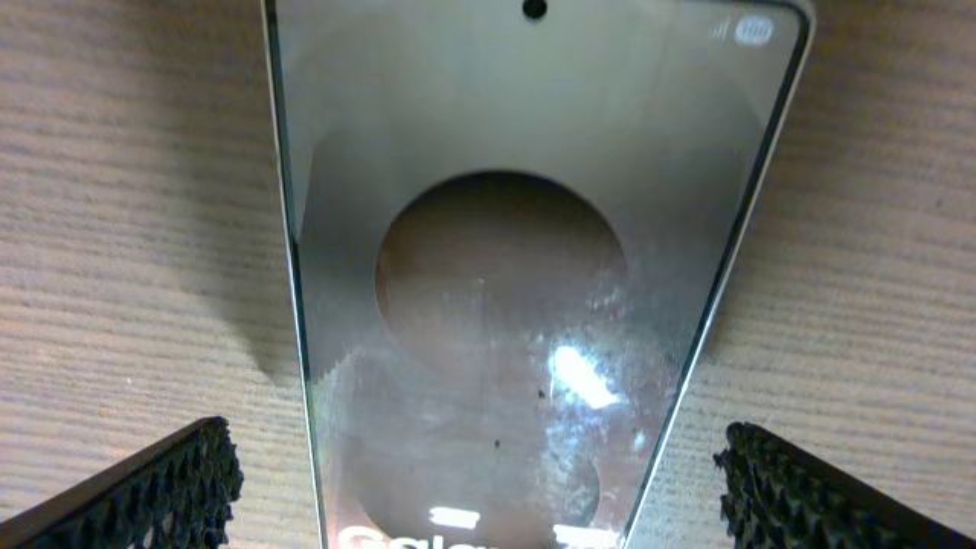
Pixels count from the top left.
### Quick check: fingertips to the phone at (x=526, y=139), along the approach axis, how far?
1.3 centimeters in the pointing direction.

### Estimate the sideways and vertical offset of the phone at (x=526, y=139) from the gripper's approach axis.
Move the gripper 0.7 centimeters to the right and 5.6 centimeters up.

